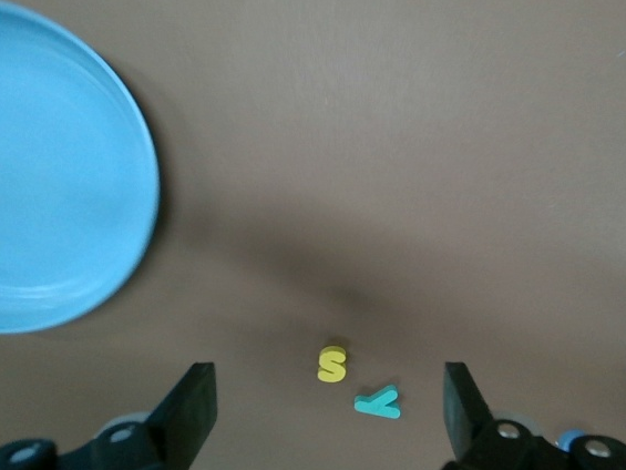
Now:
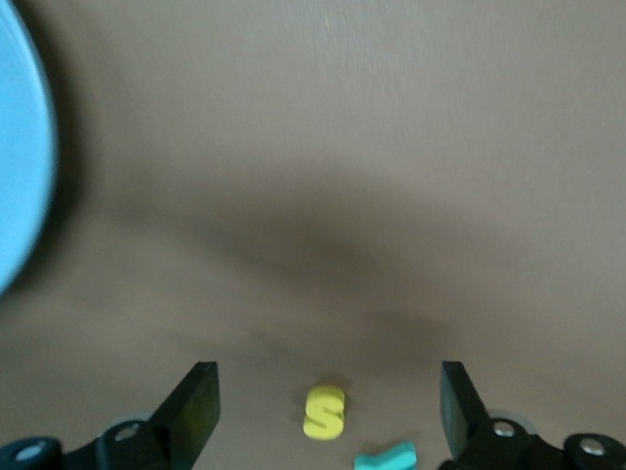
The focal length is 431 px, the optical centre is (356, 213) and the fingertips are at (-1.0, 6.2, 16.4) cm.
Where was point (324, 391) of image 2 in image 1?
[332, 348]
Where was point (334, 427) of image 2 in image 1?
[339, 373]
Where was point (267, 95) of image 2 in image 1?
[288, 150]
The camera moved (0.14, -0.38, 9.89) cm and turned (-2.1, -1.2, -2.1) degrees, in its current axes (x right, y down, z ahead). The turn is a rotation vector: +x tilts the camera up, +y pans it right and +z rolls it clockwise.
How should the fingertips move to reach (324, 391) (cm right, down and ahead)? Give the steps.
Same point in image 1: (332, 348)
Lens distortion: small
Without the rotation = (332, 348) rotated by (2.1, 1.2, 2.1) degrees = (337, 330)
Shift in y = 330 − 391 = -61 px
Pixels from centre = 330 − 213 = 117 px
Depth = (focal length × move down − pixels from centre × move ahead) / shift = (431 × (-0.38) − 117 × 9.89) / (-61) = (-163.78 − 1157.13) / (-61) = -1320.91 / (-61) = 21.7 cm
Right of the camera = (x − centre x) × depth / focal length = (324 − 356) × 21.7 / 431 = -1.6 cm
Down from the camera = (y − centre y) × depth / focal length = (391 − 213) × 21.7 / 431 = 9.0 cm
Offset = (right, down, depth) − fingertips = (-1.6, 9.0, 21.7) − (-1.0, 6.2, 16.4) = (-0.6, 2.8, 5.3) cm
Would the fingertips close on that exact spot? no
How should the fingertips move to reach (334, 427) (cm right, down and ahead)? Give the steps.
Same point in image 1: (339, 373)
Lens distortion: small
Without the rotation = (339, 373) rotated by (2.1, 1.2, 2.1) degrees = (343, 355)
Shift in y = 355 − 427 = -72 px
Pixels from centre = 355 − 213 = 142 px
Depth = (focal length × move down − pixels from centre × move ahead) / shift = (431 × (-0.38) − 142 × 9.89) / (-72) = (-163.78 − 1404.38) / (-72) = -1568.16 / (-72) = 21.8 cm
Right of the camera ≈ -1.2 cm
Down from the camera ≈ 11.0 cm
Offset = (right, down, depth) − fingertips = (-1.2, 11.0, 21.8) − (-1.0, 6.2, 16.4) = (-0.2, 4.8, 5.4) cm
Would the fingertips close on that exact spot? no
